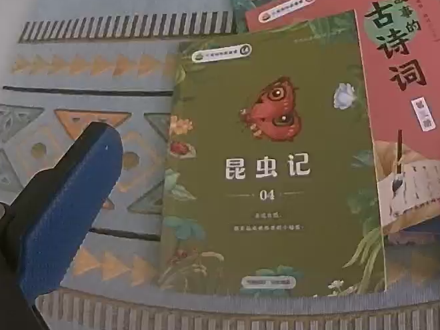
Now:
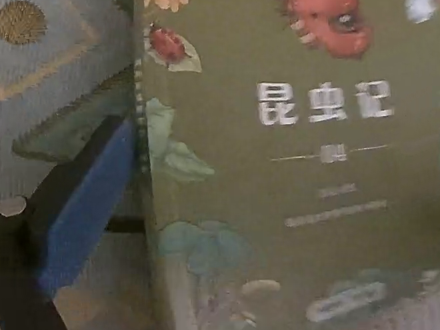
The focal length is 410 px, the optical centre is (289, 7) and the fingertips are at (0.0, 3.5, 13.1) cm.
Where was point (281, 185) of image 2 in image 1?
[231, 208]
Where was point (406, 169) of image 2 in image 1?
[317, 207]
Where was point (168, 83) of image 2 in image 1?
[178, 163]
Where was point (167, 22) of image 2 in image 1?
[180, 139]
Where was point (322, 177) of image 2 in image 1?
[258, 207]
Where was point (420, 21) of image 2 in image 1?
[344, 108]
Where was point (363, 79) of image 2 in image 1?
[291, 152]
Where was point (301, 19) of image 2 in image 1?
[254, 123]
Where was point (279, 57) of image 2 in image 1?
[238, 145]
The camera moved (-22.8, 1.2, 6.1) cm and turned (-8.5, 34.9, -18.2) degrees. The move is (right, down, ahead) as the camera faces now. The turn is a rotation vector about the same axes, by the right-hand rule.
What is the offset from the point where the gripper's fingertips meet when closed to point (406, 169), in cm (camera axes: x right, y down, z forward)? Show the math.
Match in image 1: (317, 207)
Lens distortion: large, but it has little effect on this depth
Without the rotation = (317, 207) rotated by (8.5, -34.9, 18.2) degrees = (-16, 123)
Disparity in x = -16 - 406 = -422 px
Pixels from centre = -16 - 289 = -305 px
Depth = (focal length * move right - pixels from centre * move ahead) / disparity = (410 * (-22.8) - (-305) * 6.1) / (-422) = (-9348 - (-1860.5)) / (-422) = -7487.5 / (-422) = 17.7 cm
Right of the camera: about 5.5 cm
Down from the camera: about 7.6 cm
From the fingertips = (right, down, depth) - fingertips = (5.5, 7.6, 17.7) - (0.0, 3.5, 13.1) = (5.5, 4.1, 4.6) cm
If I closed now, would that point be between the fingertips? no
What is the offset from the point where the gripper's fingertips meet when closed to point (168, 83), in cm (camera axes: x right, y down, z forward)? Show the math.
Match in image 1: (178, 163)
Lens distortion: too large to triangulate
Estimated depth: about 13.3 cm
Right of the camera: about -4.1 cm
Down from the camera: about 2.6 cm
From the fingertips = (right, down, depth) - fingertips = (-4.1, 2.6, 13.3) - (0.0, 3.5, 13.1) = (-4.1, -0.9, 0.2) cm
If I closed now, would that point be between the fingertips? maybe
